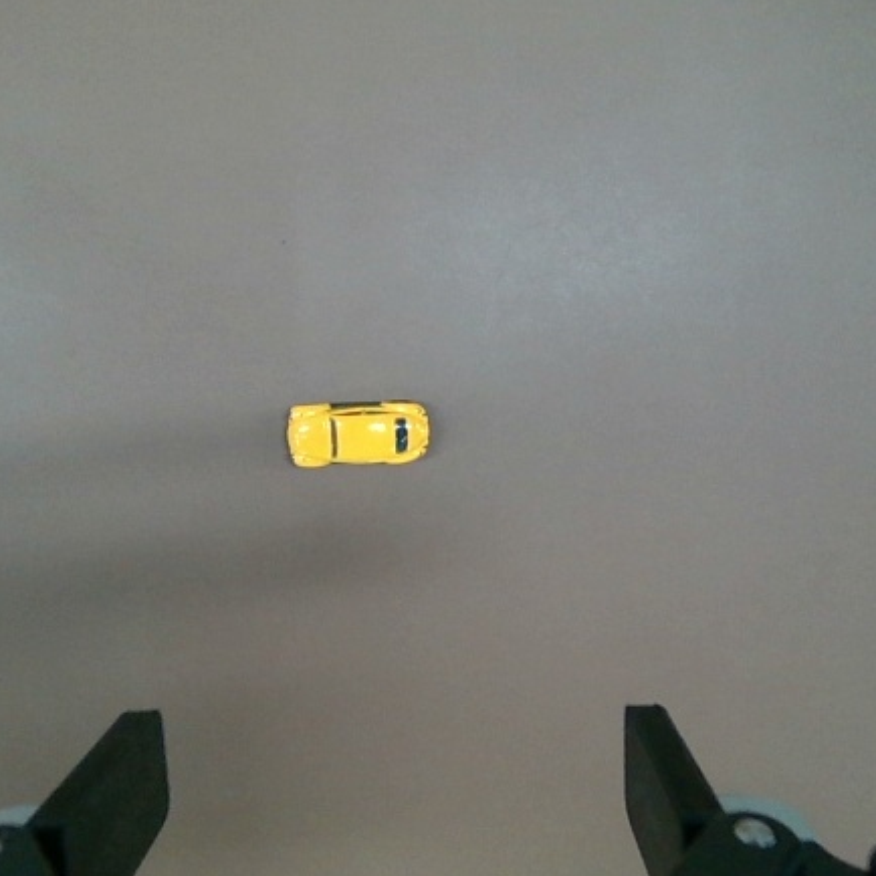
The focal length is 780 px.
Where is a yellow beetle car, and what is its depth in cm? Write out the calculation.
Location: (360, 432)
Endpoints: (287, 436), (428, 430)
Size in the image = √((428 - 287)² + (436 - 430)²) = 141 px
True size ≈ 10.2 cm
Depth = focal length · true size / size in the image = 780 · 10.2 / 141 = 56.4 cm
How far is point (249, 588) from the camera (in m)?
0.61
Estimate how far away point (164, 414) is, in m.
0.60
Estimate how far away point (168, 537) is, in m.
0.61
